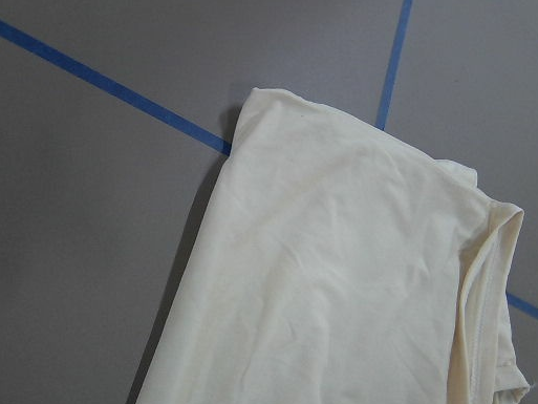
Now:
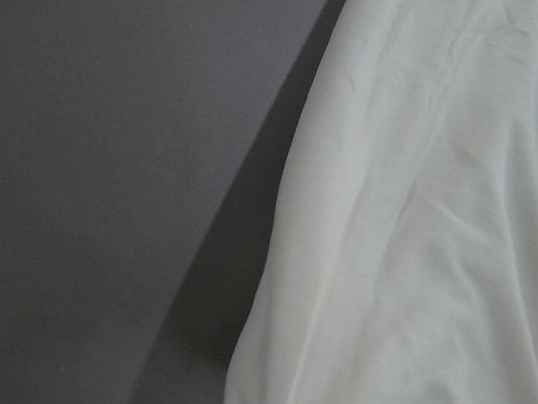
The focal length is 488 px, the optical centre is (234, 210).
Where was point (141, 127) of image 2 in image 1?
out of view
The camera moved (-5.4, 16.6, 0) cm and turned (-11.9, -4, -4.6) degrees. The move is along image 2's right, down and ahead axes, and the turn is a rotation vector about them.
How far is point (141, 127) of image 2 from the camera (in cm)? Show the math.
Same point in image 1: out of view, so can't triangulate
Estimated depth ≈ 27.4 cm
